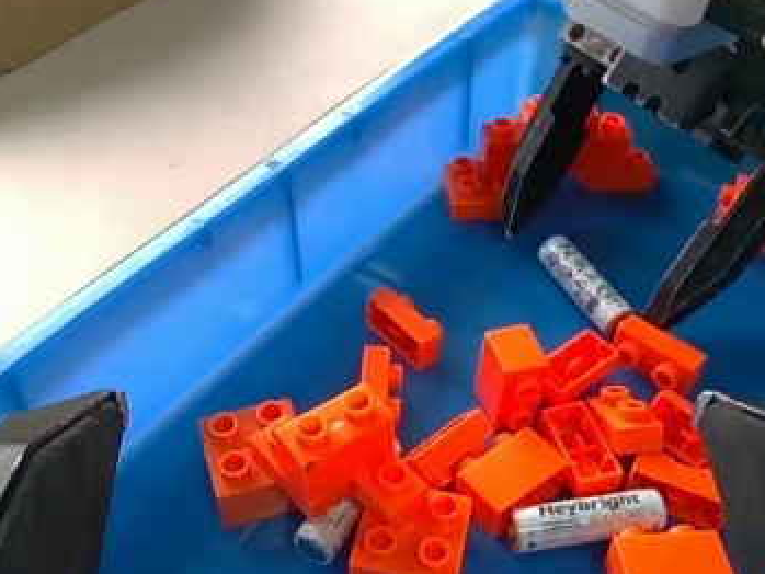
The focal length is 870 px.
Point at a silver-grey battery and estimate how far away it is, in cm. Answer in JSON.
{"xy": [571, 522], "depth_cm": 24.0}
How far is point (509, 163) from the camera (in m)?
0.340
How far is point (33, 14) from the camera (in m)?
0.434
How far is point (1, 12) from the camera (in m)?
0.418
